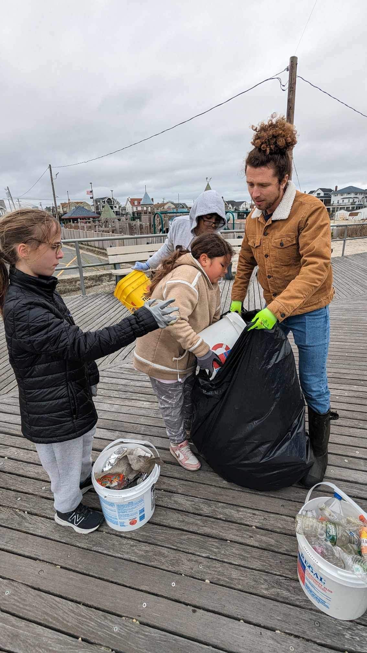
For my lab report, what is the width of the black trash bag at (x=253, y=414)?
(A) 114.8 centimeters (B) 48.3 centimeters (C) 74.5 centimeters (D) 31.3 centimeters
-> (B) 48.3 centimeters
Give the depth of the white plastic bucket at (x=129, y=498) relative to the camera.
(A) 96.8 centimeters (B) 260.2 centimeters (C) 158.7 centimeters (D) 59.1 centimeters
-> (C) 158.7 centimeters
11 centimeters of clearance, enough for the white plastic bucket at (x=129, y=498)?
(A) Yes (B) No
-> (B) No
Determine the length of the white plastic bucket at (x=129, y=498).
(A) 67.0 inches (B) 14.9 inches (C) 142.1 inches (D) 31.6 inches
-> (B) 14.9 inches
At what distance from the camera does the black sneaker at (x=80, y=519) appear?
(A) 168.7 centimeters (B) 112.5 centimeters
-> (A) 168.7 centimeters
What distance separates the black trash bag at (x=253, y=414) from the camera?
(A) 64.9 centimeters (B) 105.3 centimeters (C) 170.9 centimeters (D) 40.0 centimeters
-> (C) 170.9 centimeters
